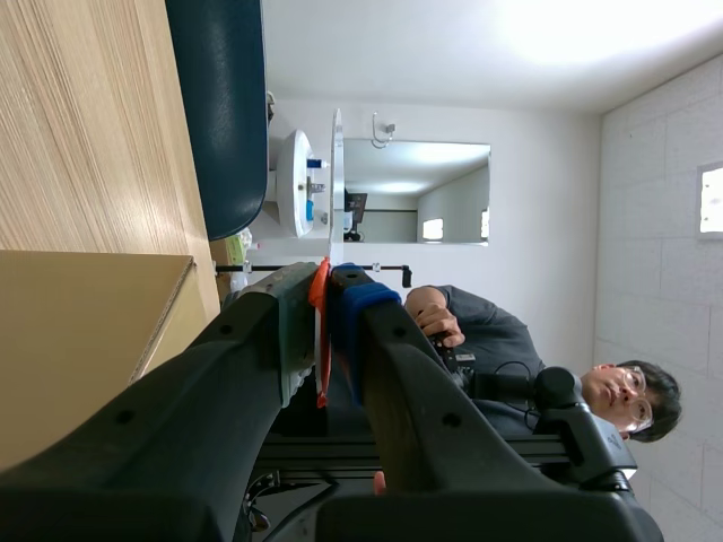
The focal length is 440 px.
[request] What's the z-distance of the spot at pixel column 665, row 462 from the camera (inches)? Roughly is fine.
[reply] About 87 inches
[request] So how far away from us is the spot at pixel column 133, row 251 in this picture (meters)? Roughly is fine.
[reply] About 0.36 meters
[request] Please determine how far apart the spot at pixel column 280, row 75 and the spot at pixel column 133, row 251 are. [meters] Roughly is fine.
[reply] About 2.23 meters
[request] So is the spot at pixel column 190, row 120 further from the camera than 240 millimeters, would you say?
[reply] Yes
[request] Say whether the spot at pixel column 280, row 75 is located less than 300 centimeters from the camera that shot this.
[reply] Yes
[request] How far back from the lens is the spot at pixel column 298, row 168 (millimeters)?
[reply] About 2351 millimeters
